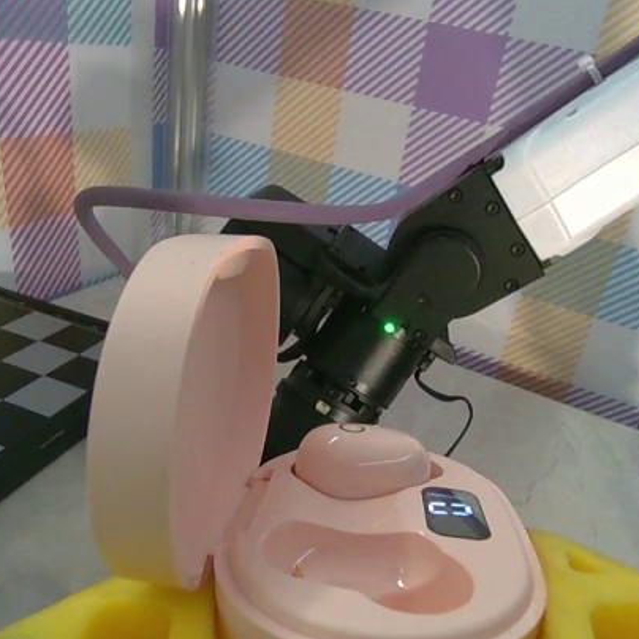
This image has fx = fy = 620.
What is the longest dimension of the earbud at <344, 459>?
-> 2.0 centimeters
What is the distance between the camera and the earbud at <344, 459>?
A. 38.3 centimeters
B. 8.6 centimeters
C. 18.2 centimeters
-> B
Give the depth of the pink charging case at <386, 609> relative to the camera.
A. 6.0 centimeters
B. 11.6 centimeters
-> A
